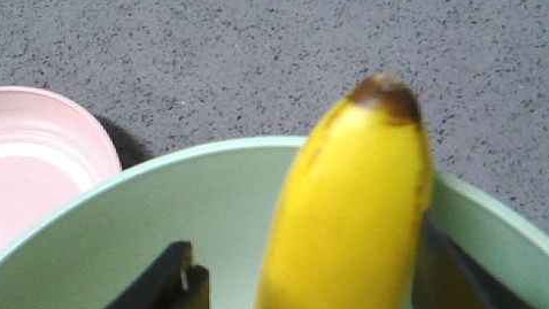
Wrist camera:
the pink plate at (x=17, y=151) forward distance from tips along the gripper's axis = 7 inches
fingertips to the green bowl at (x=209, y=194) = 3 inches
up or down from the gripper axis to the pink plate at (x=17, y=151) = down
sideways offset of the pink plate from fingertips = 6 inches left
